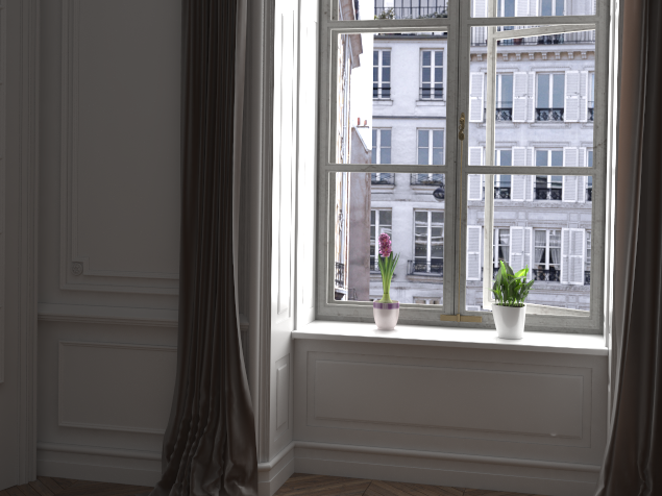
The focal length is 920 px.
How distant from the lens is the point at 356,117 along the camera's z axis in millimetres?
7491

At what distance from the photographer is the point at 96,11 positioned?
4.29m

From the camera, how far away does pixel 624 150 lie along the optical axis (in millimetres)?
3619

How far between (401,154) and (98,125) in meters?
3.58

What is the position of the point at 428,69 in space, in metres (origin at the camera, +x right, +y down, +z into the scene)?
(0.80, -1.45, 7.40)

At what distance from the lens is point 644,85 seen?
3543mm

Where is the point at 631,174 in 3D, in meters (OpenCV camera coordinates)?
(1.19, -0.29, 3.61)

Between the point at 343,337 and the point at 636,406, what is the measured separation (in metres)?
1.38

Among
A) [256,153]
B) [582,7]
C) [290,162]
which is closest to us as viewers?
[256,153]

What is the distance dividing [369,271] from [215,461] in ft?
12.0

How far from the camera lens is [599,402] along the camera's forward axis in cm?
417

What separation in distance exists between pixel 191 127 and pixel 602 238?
6.63 feet

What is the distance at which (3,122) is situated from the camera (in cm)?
414

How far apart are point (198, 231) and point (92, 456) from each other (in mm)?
1210

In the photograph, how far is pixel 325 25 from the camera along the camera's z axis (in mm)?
4674

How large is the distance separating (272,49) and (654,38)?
163 centimetres

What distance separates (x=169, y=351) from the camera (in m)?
4.31

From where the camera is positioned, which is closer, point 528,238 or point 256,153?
point 256,153

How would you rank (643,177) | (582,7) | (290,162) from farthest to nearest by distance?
(582,7), (290,162), (643,177)

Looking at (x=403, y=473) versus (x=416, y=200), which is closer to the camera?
(x=403, y=473)

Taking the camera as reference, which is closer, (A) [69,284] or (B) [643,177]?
(B) [643,177]

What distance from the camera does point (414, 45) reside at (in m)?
7.40

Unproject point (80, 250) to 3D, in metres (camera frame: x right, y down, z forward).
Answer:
(-1.18, 0.01, 4.40)
